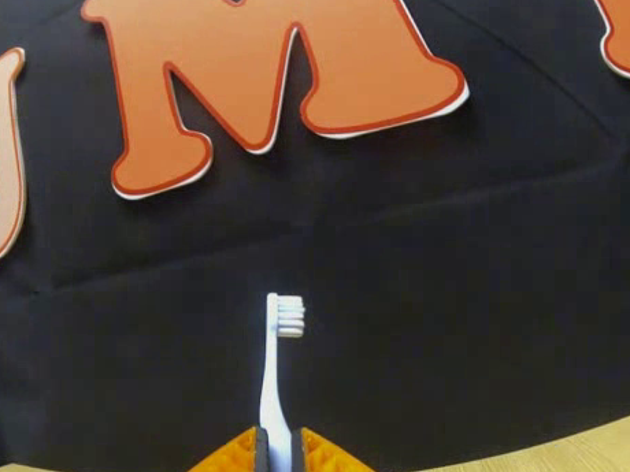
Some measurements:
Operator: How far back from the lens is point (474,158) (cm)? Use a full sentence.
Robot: Looking through the camera, point (474,158) is about 34.7 cm away.
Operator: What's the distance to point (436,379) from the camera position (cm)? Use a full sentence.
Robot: In camera coordinates, point (436,379) has a depth of 36.7 cm.
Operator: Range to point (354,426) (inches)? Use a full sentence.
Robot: The distance from the camera to point (354,426) is 15.1 in.
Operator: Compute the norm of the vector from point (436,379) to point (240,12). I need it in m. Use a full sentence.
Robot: The direct distance between point (436,379) and point (240,12) works out to 0.426 m.
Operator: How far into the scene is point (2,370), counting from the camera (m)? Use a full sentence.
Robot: The range from the camera to point (2,370) is 0.458 m.
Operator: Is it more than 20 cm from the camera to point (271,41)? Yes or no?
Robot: yes
